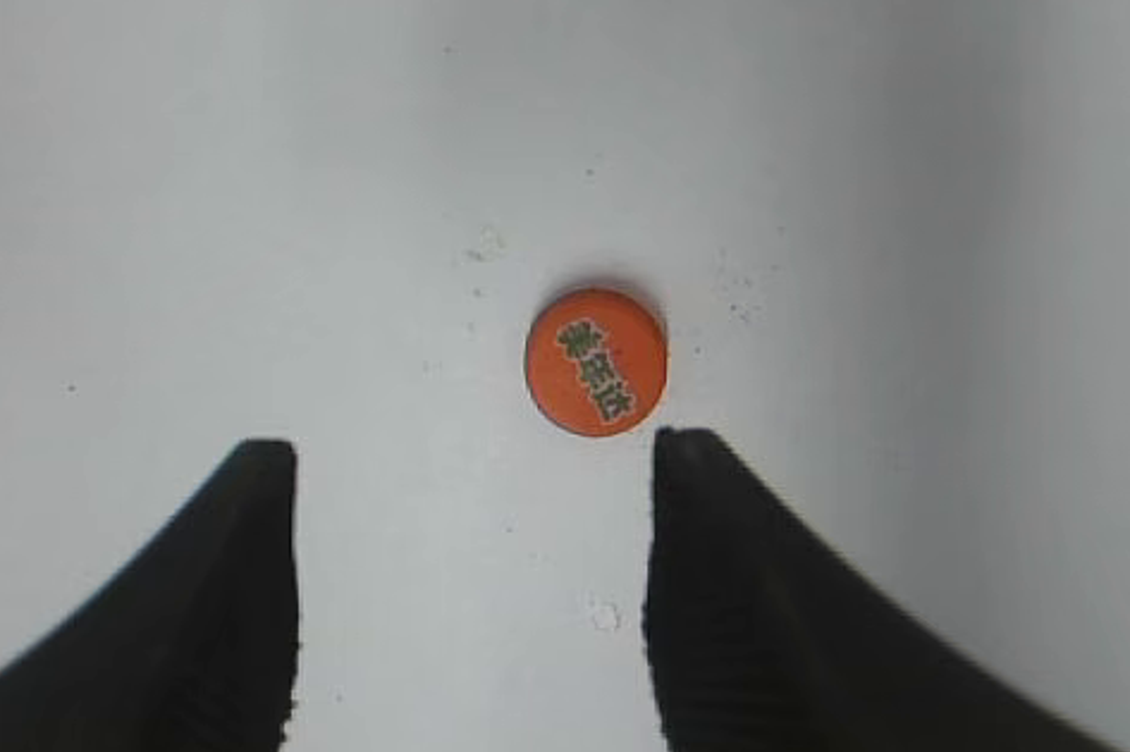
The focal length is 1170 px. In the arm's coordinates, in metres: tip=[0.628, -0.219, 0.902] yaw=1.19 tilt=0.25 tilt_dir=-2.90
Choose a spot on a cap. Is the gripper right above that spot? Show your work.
Cap: at (598, 361)
Where the gripper would land: (554, 280)
Error right in the image: about 0.009 m
Error up in the image: about -0.016 m
Image right, in the arm's axes = (cos(yaw), sin(yaw)) = (cos(1.19), sin(1.19)) = (0.372, 0.928)
Image up, in the arm's axes = (-sin(yaw), cos(yaw)) = (-0.928, 0.372)
Move = error right * image right + error up * image up = 0.009 * (0.372, 0.928) + (-0.016) * (-0.928, 0.372) = (0.018, 0.002) m
New position = tip + move = (0.628, -0.219) + (0.018, 0.002) = (0.646, -0.217) m
Length of the move = sqrt(0.018^2 + 0.002^2) = 0.018 m
Lined up (within 0.02 m)? 0.018 < 0.02, so yes
